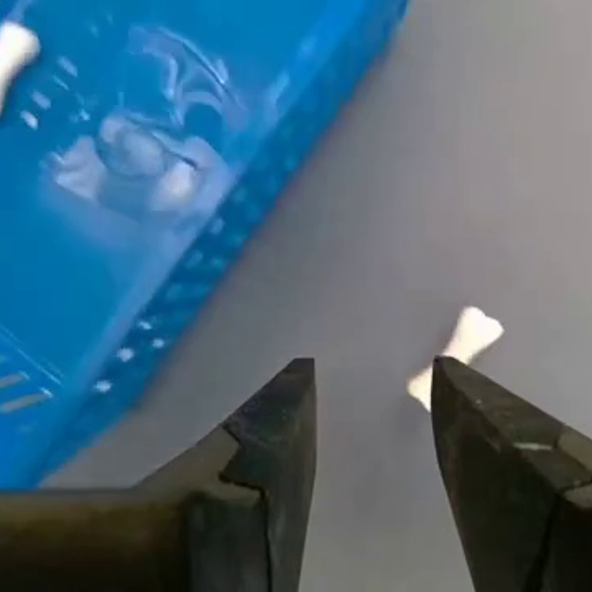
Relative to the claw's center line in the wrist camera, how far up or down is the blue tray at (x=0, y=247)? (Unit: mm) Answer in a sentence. For the arm to point straight at the blue tray at (x=0, y=247), its up/down shift in the gripper's own frame is 20 millimeters up.
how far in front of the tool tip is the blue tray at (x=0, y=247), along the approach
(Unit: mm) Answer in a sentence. Looking down the gripper's axis, the fingertips are behind the blue tray at (x=0, y=247) by 36 millimeters.
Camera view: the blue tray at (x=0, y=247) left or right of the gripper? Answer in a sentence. The blue tray at (x=0, y=247) is positioned to the gripper's left.
